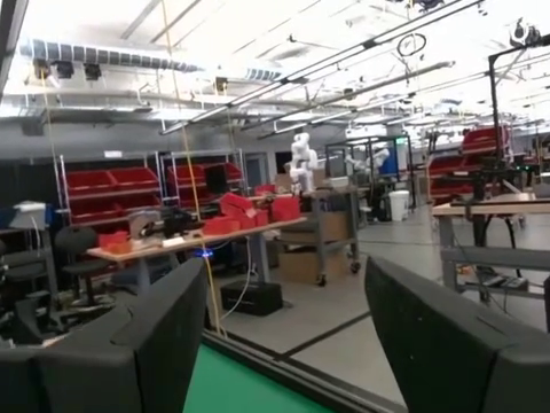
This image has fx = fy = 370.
<question>Could you check which is nearer to the camera, pixel (354, 85) or pixel (353, 365)?</question>
<answer>It's pixel (353, 365).</answer>
<question>Check which of pixel (378, 37) and pixel (204, 355) is farther from the camera.</question>
<answer>I'd go with pixel (378, 37).</answer>
<question>how far away is pixel (312, 31) from the camera in this shot
Report lengths in feet.</question>
<answer>Approximately 13.4 feet.</answer>
<question>Checking: how far is pixel (321, 348) from my camera right now (feet)?</question>
<answer>7.8 feet.</answer>
<question>what is distance of pixel (398, 77) to the camera
Report lengths in feet.</question>
<answer>Approximately 15.3 feet.</answer>
<question>Estimate the real-world distance between pixel (353, 365) and pixel (354, 85). Report lengths in feet.</question>
<answer>Around 12.1 feet, point to point.</answer>
